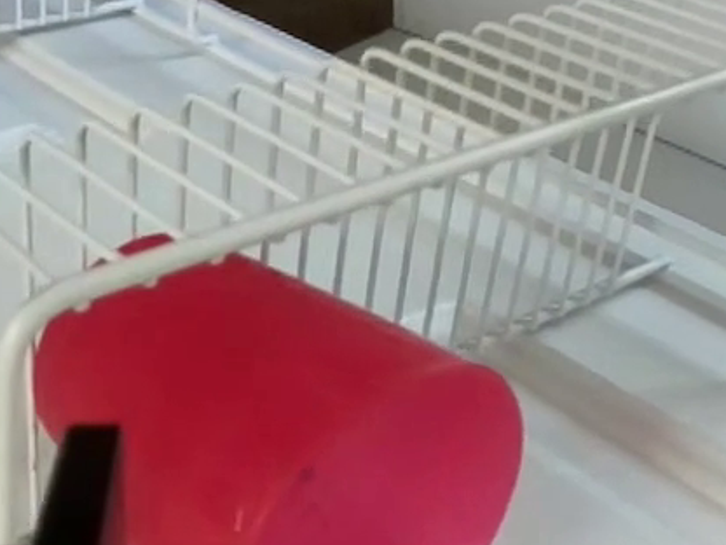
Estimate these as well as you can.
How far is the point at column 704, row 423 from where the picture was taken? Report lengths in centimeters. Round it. 40 centimeters.
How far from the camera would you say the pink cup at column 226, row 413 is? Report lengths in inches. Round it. 9 inches.
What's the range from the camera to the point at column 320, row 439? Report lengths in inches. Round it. 9 inches.
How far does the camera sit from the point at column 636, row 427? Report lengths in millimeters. 394 millimeters.
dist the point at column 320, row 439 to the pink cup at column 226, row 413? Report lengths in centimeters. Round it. 2 centimeters.
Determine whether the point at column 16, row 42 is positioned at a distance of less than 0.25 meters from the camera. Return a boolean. False
